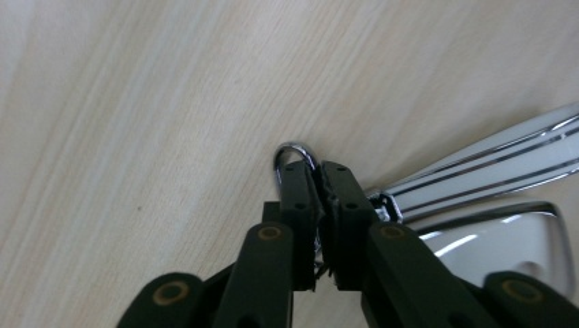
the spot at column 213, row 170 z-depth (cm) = 12.1
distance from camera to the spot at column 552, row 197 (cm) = 10.9
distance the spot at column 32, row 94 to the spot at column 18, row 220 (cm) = 5.4
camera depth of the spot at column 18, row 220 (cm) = 12.6
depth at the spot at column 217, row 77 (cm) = 11.7
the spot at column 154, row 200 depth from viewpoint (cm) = 12.3
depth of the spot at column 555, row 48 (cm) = 11.1
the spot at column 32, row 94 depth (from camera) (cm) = 12.0
